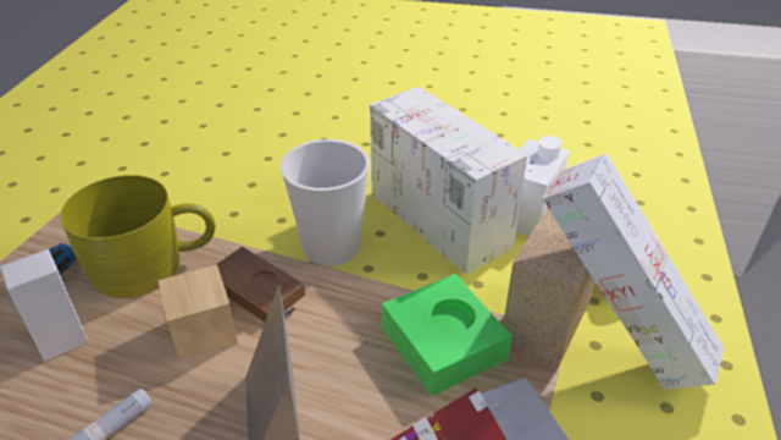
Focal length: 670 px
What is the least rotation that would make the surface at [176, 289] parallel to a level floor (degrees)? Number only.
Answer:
0
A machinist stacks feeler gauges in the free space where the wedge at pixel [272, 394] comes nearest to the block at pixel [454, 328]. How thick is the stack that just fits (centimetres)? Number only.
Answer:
8.9
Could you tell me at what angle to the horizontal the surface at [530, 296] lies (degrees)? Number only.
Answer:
90
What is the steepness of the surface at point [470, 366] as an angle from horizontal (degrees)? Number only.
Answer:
90
